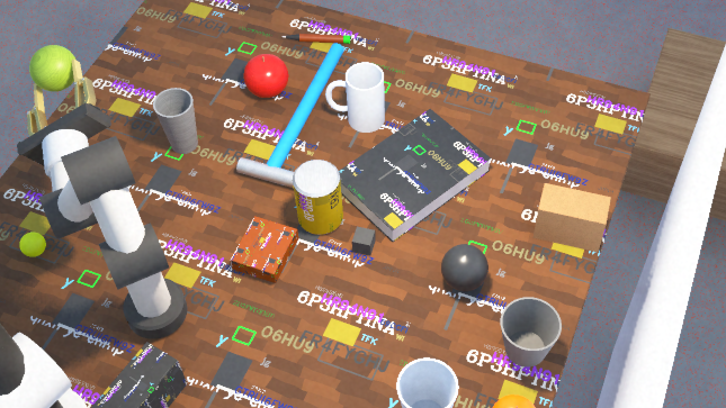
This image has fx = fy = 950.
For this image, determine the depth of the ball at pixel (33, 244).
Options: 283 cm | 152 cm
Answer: 152 cm
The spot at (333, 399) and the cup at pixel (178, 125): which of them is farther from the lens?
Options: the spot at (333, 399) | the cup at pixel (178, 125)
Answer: the cup at pixel (178, 125)
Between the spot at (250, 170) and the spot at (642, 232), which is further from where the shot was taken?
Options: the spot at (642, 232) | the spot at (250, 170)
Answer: the spot at (642, 232)
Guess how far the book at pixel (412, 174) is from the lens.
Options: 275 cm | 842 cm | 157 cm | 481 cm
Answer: 157 cm
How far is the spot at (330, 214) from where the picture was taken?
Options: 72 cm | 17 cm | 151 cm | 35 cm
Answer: 151 cm
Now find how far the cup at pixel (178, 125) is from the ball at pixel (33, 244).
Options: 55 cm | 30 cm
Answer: 30 cm
